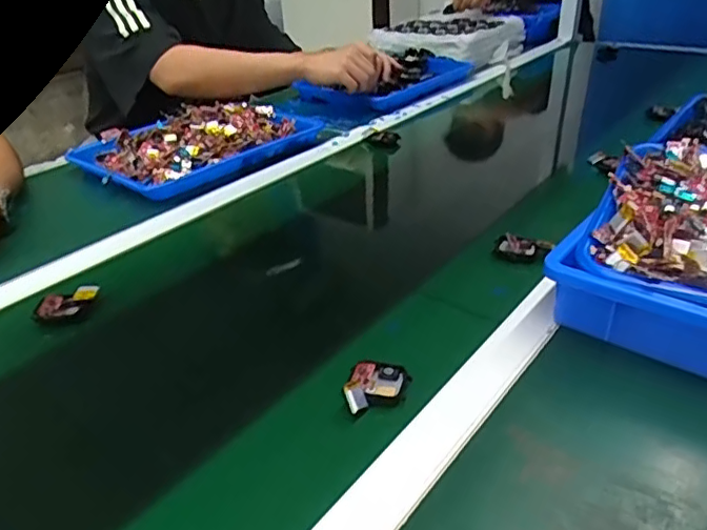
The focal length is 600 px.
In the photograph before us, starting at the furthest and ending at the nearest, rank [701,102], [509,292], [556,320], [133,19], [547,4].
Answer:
[547,4] > [133,19] > [701,102] > [509,292] > [556,320]

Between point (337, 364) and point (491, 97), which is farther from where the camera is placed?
point (491, 97)

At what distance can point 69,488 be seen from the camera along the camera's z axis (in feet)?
4.172

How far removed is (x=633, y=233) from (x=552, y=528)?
0.813 ft

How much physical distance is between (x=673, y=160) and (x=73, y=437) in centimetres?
129.7

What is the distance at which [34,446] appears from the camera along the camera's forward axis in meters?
1.262

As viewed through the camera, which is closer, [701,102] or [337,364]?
[337,364]

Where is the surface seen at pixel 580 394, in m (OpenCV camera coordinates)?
(0.171, 0.098, 0.455)

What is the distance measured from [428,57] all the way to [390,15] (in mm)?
1029

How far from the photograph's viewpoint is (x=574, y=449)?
40.5 centimetres

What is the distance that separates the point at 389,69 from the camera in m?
1.142

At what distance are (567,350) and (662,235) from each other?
11.7cm

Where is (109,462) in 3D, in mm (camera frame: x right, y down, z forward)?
(-564, 456, 1393)

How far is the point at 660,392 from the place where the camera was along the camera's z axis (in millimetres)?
459

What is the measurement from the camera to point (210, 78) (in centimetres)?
101.1

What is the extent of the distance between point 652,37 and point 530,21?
47.7cm

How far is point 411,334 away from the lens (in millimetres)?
508

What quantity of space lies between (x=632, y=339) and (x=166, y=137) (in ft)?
2.365

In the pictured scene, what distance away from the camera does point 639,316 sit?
1.492ft

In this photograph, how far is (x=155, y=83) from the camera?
102.1cm

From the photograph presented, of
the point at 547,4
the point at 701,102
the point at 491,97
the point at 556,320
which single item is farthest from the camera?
the point at 547,4

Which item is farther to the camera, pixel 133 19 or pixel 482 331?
pixel 133 19

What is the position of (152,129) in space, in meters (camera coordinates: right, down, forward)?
(-0.312, -0.209, 0.932)
